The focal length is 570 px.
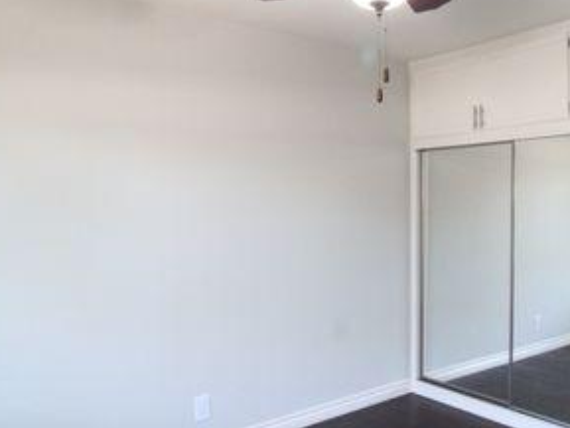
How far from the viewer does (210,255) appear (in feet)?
10.4

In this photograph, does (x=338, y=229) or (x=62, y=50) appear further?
(x=338, y=229)

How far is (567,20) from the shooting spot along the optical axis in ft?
9.83

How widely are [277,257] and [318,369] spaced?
0.79 meters

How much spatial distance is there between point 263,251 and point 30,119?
135 cm

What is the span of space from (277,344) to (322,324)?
1.13 ft

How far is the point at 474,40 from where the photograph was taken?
3.43m

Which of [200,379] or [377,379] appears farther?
[377,379]

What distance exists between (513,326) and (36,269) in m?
2.72

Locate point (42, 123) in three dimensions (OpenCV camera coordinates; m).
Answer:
(-1.08, -0.41, 2.73)

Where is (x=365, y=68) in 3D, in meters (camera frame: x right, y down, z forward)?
(0.54, -0.96, 3.76)

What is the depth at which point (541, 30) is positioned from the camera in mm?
3130

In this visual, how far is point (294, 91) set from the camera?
3.48 metres

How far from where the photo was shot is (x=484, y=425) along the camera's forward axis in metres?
3.44

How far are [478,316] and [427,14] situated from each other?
2.03m

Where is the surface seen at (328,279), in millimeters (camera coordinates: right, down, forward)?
(285, 413, 3610)

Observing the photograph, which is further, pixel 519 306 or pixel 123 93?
pixel 519 306

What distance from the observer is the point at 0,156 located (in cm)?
264

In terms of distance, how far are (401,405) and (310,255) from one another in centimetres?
125

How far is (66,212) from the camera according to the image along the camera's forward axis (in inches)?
109

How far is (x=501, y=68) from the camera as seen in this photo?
337 centimetres
